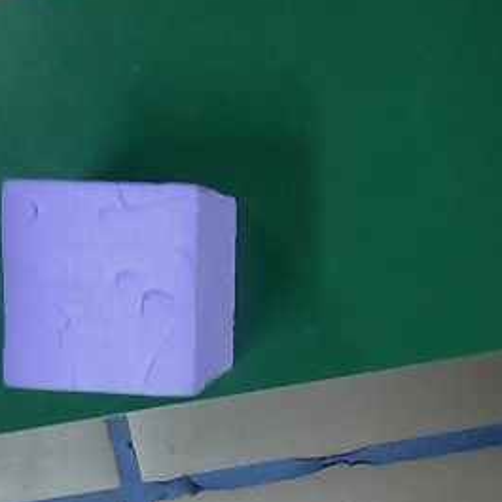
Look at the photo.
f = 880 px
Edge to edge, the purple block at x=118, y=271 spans 0.072m.
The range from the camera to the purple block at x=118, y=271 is 0.257m.
